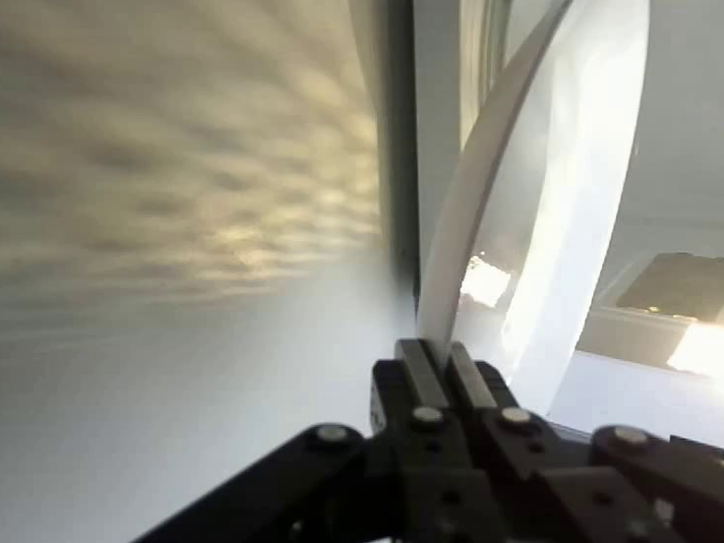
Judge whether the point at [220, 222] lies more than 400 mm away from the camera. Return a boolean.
false
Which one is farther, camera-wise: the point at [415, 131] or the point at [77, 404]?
the point at [415, 131]
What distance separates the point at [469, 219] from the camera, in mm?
approximately 168 mm
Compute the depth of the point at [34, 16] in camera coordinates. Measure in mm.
approximately 214 mm
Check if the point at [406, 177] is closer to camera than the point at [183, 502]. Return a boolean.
false
